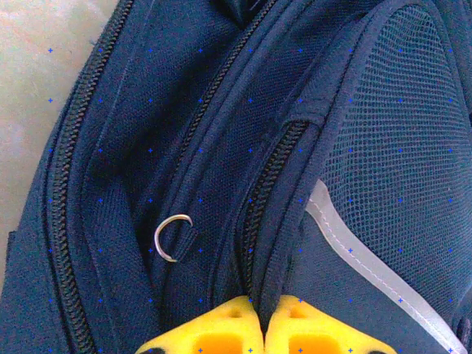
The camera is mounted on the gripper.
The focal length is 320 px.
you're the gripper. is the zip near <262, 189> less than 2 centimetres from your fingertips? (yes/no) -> no
